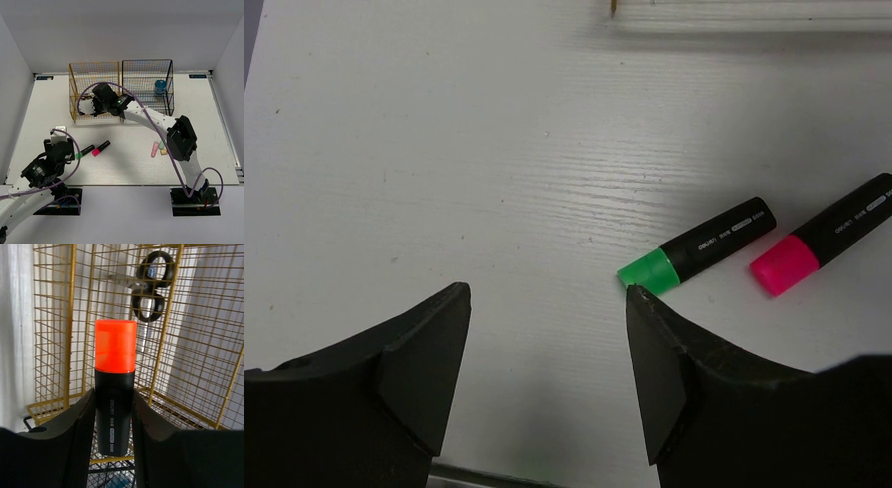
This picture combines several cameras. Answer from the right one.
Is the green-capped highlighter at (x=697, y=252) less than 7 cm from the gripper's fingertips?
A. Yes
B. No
B.
